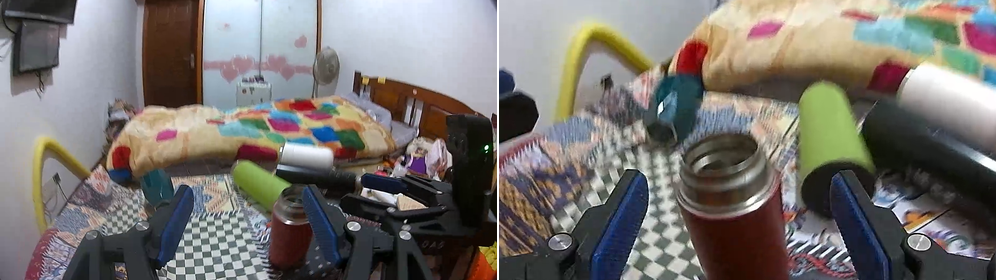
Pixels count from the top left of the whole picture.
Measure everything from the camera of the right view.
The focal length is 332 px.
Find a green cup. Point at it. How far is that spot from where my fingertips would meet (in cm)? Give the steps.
Where the fingertips would meet: at (740, 186), depth ≈ 12.9 cm
Green cup: at (833, 137), depth ≈ 28.1 cm
Forward = object depth - fingertip depth = 28.1 - 12.9 = 15.2 cm
Right of the fingertips ≈ 8.3 cm
Down from the fingertips ≈ 0.0 cm
Straight-line distance = sqrt(forward^2 + right^2 + down^2) = sqrt(15.2^2 + 8.3^2 + 0.0^2) = 17.3 cm
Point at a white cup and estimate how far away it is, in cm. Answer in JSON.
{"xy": [961, 105], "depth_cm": 27.1}
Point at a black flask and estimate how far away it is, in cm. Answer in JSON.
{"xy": [950, 163], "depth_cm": 23.1}
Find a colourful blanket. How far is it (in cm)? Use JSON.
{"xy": [961, 51], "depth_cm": 58.7}
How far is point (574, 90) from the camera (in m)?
1.296
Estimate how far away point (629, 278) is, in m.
0.238
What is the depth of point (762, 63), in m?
0.694
